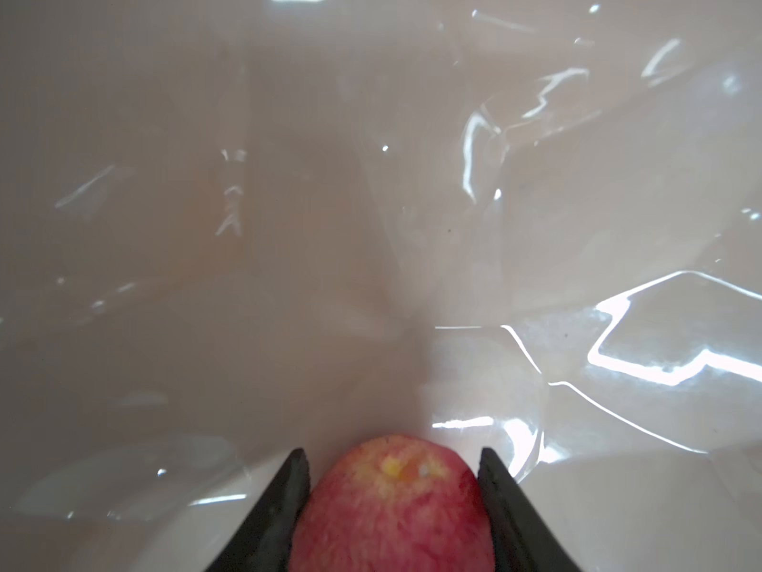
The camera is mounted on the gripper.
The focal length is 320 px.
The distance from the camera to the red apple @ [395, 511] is 7.1 cm.
